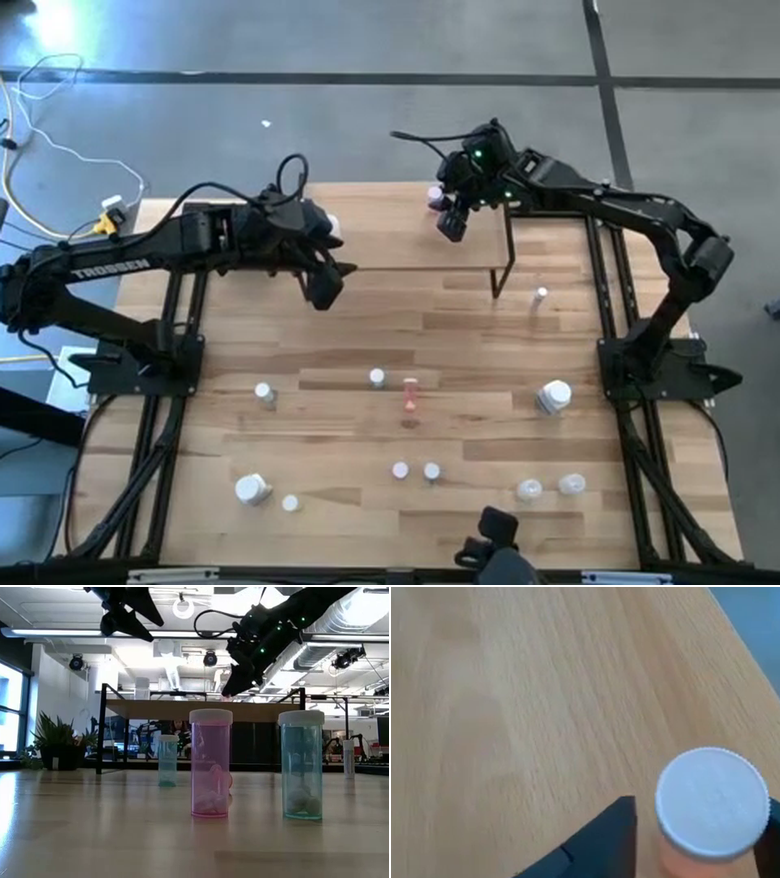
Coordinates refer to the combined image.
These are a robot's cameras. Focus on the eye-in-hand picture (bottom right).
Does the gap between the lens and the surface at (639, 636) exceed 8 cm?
Yep

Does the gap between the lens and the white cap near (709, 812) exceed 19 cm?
Nope

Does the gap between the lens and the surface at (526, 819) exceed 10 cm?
Yep

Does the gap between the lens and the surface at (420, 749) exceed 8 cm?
Yep

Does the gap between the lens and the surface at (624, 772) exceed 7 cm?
Yep

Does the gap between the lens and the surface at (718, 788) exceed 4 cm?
Yep

